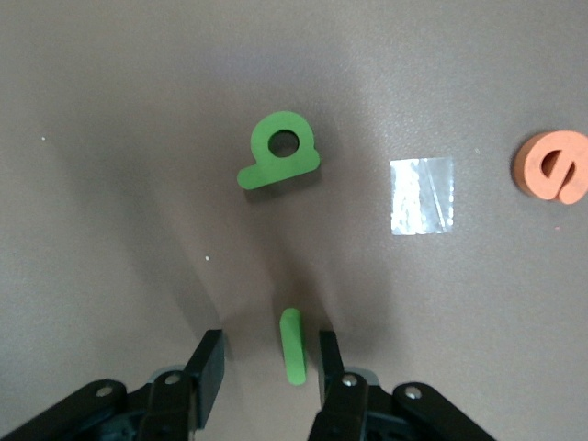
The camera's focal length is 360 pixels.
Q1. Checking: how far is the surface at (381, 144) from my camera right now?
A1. around 13.8 centimetres

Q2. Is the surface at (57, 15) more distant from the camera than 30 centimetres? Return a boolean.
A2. false

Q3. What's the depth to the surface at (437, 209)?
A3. around 14.2 centimetres

